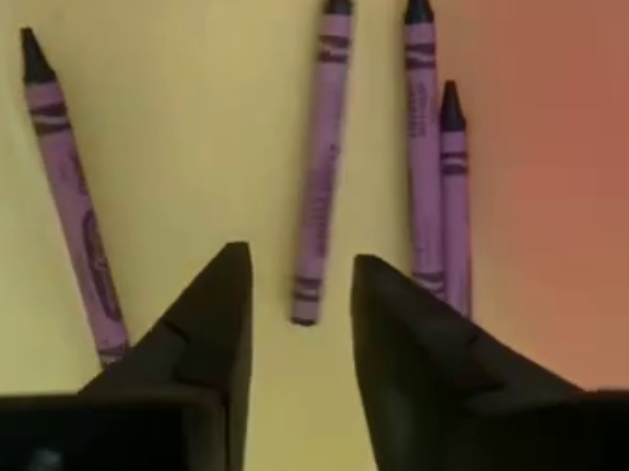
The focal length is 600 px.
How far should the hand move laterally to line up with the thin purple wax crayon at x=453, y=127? Measured sideways from the fingers, the position of the thin purple wax crayon at x=453, y=127 is 45 mm right.
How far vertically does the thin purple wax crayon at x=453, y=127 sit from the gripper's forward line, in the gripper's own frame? The gripper's vertical error to the thin purple wax crayon at x=453, y=127, expressed in its own frame, is 13 mm up.
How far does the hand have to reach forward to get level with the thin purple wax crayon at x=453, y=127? The approach depth from the fingertips to the thin purple wax crayon at x=453, y=127 is about 59 mm.
